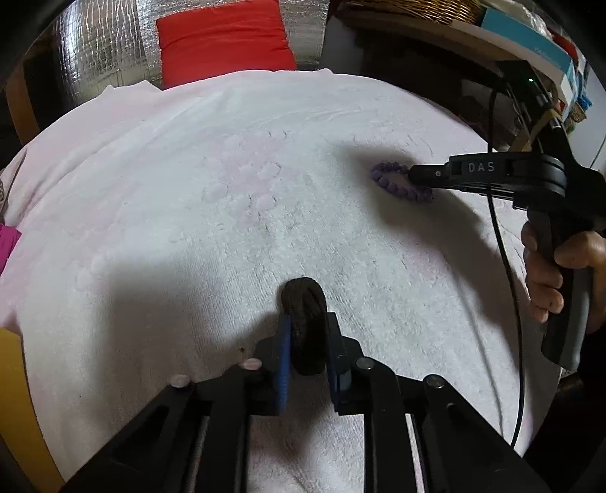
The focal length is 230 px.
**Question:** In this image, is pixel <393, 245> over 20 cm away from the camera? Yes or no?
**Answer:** No.

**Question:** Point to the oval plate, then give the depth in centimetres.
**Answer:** I can't find the oval plate in this picture.

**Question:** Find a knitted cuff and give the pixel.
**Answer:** No knitted cuff in view, so I can't say.

